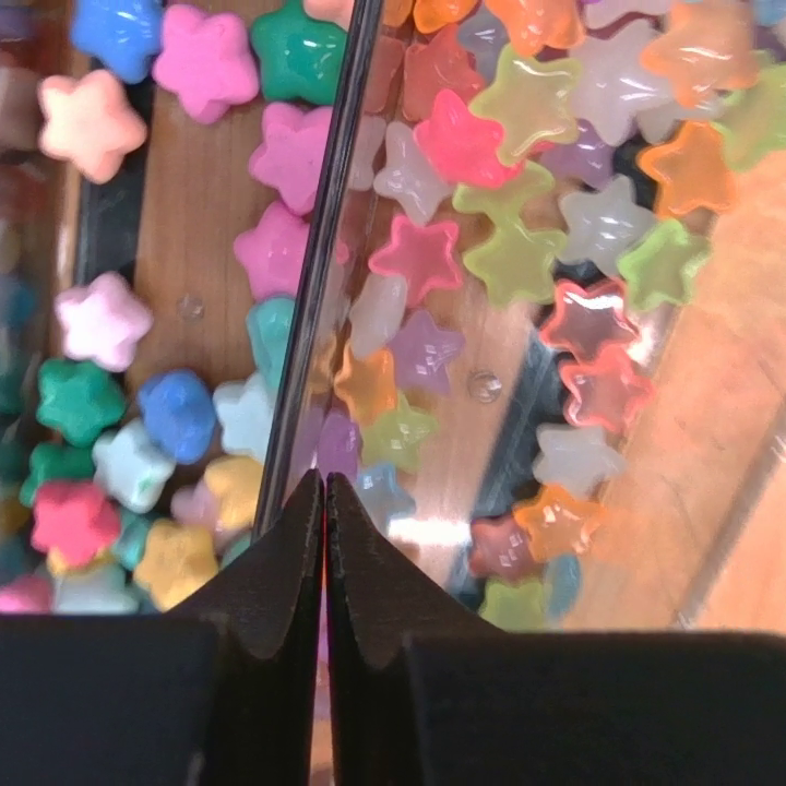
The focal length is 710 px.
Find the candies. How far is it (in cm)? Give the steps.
Location: (474, 147)
Edge pixels: (424, 120), (511, 178)
Apparent span = sqrt((511 - 424)**2 + (178 - 120)**2) = 105 px
Physical span ~ 2.2 cm
Distance = focal length * physical span / apparent span = 710 * 2.2 / 105 = 14.9 cm
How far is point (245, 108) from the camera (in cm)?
15.7
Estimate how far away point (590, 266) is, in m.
0.158
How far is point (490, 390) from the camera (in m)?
0.177
